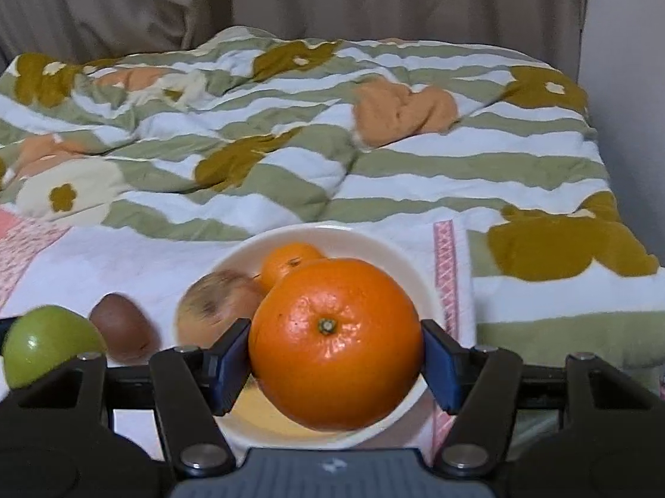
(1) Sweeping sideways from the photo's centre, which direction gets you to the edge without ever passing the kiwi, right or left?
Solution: right
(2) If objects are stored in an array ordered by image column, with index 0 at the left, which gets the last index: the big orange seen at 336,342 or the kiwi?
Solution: the big orange
